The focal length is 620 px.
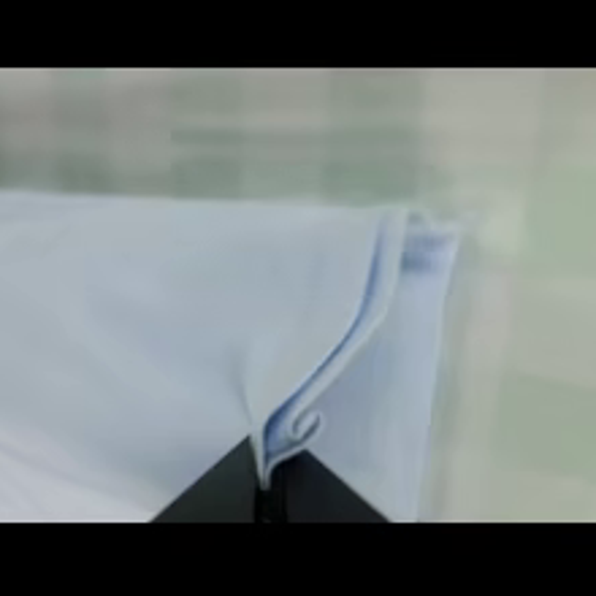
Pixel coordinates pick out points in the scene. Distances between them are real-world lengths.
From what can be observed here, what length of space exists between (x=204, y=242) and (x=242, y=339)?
0.048 m

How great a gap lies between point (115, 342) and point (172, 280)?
0.147 ft

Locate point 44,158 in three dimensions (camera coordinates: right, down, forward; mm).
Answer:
(-135, -74, 327)

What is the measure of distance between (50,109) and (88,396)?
149 millimetres

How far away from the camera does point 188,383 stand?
0.295m

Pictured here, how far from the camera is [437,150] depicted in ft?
0.771

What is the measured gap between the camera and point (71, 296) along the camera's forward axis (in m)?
0.309

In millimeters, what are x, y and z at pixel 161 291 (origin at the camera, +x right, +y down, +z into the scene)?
(-65, -3, 294)

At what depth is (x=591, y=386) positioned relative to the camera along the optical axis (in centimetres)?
23.2

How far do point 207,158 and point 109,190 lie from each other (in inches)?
2.46

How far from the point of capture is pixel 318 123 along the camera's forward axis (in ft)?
0.831

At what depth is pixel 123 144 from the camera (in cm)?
30.3

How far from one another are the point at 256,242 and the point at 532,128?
0.119m

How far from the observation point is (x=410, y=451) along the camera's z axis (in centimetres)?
27.2

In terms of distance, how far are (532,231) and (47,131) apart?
24.3 centimetres

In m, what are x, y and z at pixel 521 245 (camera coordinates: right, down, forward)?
(0.080, -0.019, 0.230)

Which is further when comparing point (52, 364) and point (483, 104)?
point (52, 364)

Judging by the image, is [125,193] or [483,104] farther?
[125,193]

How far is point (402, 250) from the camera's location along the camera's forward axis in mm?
251

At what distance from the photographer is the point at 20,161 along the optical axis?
0.336 m
